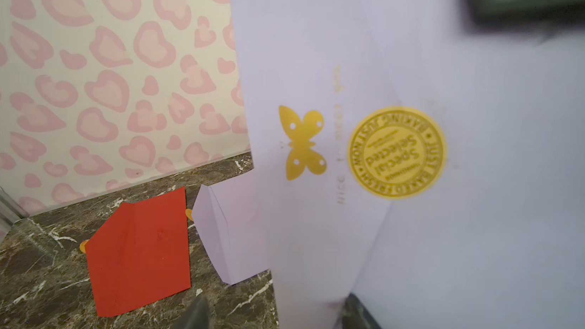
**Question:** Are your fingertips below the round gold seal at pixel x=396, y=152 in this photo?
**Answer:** yes

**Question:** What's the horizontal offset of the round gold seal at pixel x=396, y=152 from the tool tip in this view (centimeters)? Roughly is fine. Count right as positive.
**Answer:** 3

